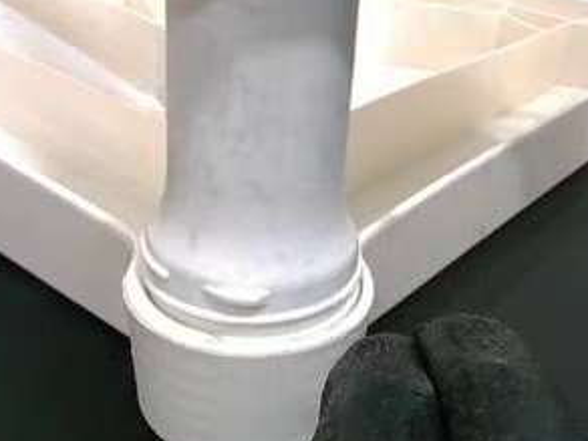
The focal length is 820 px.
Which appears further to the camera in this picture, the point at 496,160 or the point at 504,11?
the point at 504,11

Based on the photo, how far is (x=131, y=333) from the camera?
16.0 cm

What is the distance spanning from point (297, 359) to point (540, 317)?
0.109m

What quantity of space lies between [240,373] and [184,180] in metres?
0.037

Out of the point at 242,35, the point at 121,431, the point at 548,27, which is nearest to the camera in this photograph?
the point at 242,35

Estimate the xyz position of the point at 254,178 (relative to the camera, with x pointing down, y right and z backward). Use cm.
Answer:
(-0.7, -0.6, -14.0)

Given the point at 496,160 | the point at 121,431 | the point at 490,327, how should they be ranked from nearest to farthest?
1. the point at 490,327
2. the point at 121,431
3. the point at 496,160

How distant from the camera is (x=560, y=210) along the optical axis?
0.293 meters

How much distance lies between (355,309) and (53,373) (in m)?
0.075

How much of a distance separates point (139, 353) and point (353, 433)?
98 millimetres

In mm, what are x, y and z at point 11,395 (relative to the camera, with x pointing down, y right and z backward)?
(39, -62, -184)

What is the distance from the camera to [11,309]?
0.682ft

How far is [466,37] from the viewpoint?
40.0 centimetres

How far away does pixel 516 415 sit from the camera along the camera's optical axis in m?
0.069

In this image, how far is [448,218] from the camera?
0.746 ft

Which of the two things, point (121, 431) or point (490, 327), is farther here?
point (121, 431)

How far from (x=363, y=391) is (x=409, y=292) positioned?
16.2cm

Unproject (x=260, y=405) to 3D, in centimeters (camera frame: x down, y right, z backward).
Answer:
(3.5, -0.6, -15.5)

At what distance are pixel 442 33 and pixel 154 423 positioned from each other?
286 millimetres

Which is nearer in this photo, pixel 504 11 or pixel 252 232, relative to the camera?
pixel 252 232

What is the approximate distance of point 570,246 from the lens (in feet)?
0.887

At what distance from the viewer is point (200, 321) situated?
14.9cm

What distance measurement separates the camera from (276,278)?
0.147 meters
